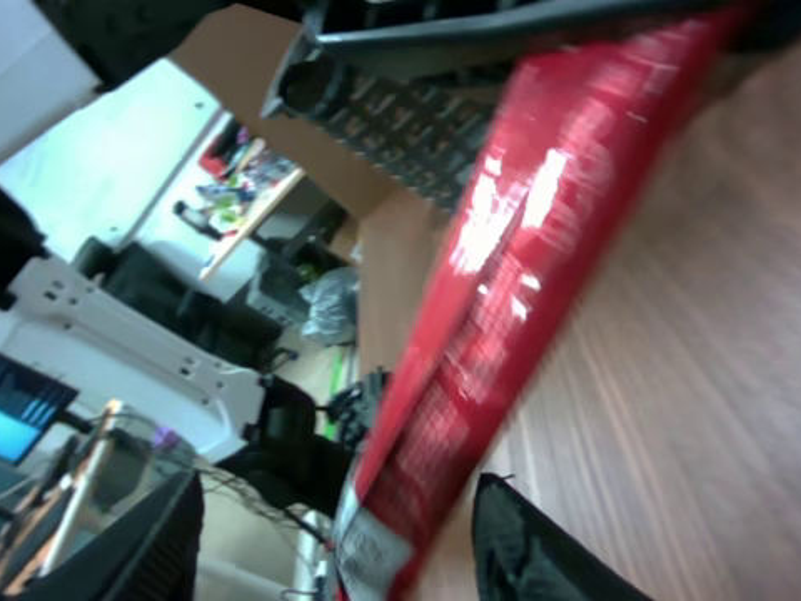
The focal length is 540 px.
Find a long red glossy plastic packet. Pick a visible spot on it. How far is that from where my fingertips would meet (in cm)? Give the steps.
Where the fingertips would meet: at (335, 498), depth ≈ 9.5 cm
Long red glossy plastic packet: at (596, 102), depth ≈ 7.4 cm
Forward = object depth - fingertip depth = 7.4 - 9.5 = -2.1 cm
Right of the fingertips ≈ 3.6 cm
Down from the fingertips ≈ -6.2 cm
Straight-line distance = √(forward² + right² + down²) = √((-2.1)² + 3.6² + (-6.2)²) = 7.5 cm
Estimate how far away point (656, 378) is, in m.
0.357
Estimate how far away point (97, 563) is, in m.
0.062
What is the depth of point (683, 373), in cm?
34.5
